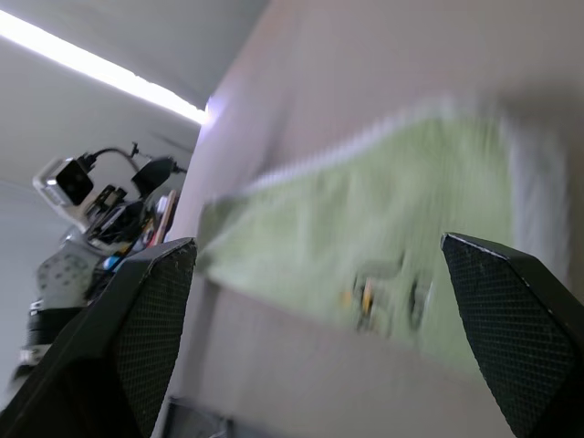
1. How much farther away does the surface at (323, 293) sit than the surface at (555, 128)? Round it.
~0.10 m
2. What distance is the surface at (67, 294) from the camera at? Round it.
~0.41 m
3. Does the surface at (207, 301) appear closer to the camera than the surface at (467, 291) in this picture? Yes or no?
No
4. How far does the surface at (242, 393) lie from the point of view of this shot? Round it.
~0.31 m
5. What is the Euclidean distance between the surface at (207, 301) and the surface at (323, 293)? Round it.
~0.26 m
